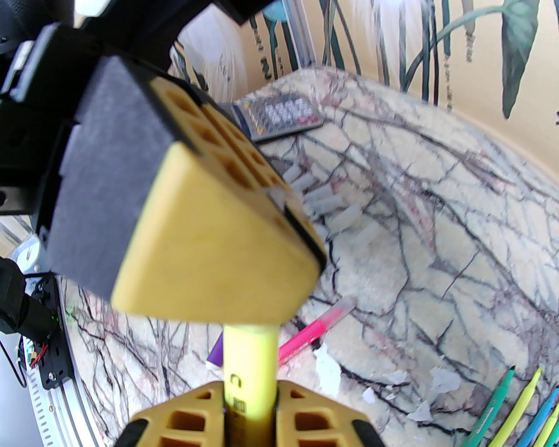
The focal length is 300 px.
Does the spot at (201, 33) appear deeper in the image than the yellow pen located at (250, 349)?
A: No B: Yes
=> B
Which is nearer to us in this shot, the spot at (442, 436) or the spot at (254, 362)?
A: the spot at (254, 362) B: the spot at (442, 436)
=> A
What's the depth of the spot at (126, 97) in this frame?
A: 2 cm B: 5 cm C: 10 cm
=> B
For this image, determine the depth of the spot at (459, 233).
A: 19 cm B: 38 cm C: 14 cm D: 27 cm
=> D
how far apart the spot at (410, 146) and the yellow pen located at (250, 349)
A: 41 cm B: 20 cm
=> A
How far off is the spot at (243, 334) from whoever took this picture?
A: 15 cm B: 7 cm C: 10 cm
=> B
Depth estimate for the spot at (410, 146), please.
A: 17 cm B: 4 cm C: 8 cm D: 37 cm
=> D
